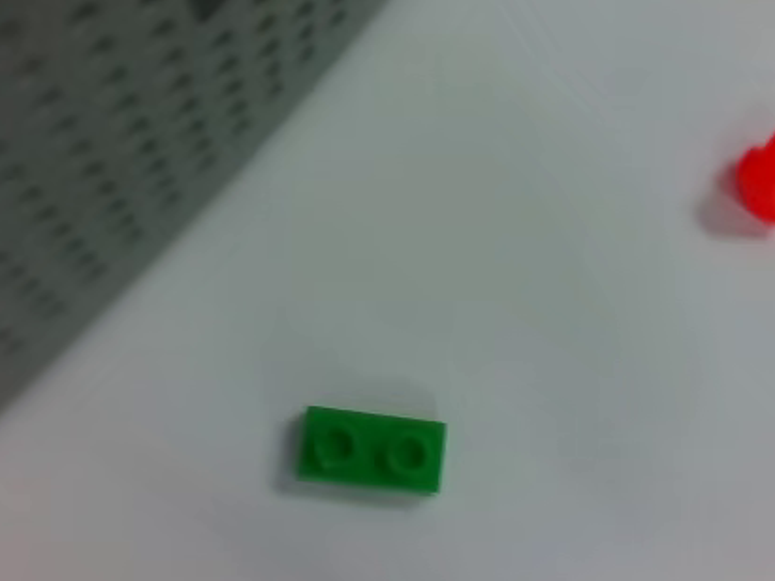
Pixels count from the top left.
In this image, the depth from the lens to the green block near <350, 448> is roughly 25 centimeters.
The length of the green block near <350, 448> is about 3 centimeters.
